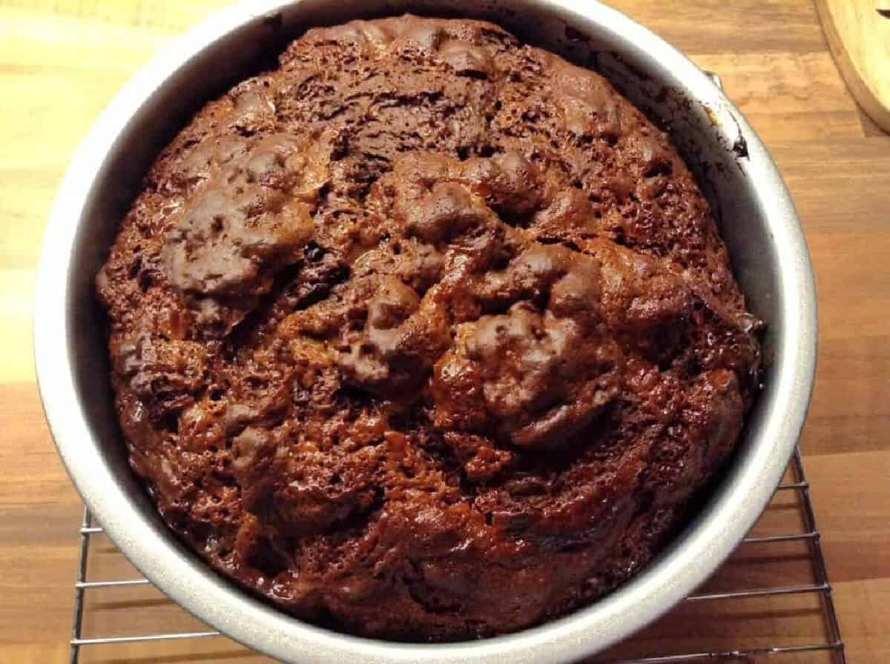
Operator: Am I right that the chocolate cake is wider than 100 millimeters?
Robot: Yes.
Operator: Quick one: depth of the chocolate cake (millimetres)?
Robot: 367 millimeters.
